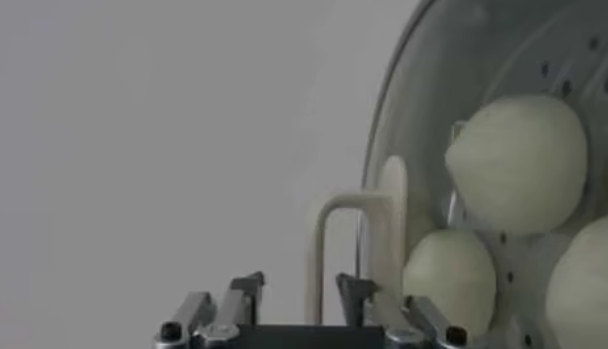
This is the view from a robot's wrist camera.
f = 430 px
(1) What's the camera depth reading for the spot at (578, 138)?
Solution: 213 mm
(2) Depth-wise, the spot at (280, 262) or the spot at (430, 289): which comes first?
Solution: The spot at (430, 289)
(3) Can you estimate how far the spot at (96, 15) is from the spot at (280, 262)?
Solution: 358 mm
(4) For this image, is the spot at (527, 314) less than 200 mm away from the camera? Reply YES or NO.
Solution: NO
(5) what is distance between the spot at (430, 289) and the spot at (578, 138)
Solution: 124 mm
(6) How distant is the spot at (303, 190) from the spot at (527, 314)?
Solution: 305 mm
